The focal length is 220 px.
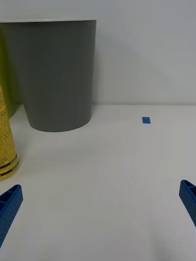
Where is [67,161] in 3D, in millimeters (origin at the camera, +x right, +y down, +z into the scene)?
(-54, 56, 387)

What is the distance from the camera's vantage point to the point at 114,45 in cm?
56.0

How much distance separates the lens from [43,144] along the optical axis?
0.442 metres

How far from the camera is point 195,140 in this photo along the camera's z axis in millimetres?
446

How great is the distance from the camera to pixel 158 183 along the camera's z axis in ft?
1.085

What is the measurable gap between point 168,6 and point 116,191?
0.456m

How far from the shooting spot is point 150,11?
0.516 metres

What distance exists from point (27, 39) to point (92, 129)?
0.752 feet

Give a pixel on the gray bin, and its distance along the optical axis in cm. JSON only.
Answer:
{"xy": [52, 75], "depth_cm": 41.9}

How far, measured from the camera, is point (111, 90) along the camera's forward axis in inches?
24.58

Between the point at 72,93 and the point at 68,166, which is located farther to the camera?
the point at 72,93

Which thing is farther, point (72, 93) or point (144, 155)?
point (72, 93)

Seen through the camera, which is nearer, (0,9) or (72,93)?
(72,93)

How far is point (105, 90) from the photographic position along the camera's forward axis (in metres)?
0.624

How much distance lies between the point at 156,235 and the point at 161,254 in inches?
0.92

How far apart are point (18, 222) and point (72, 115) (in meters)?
0.260

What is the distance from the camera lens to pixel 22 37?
1.248 feet

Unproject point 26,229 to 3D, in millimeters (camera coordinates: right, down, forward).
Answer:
(-86, 121, 261)
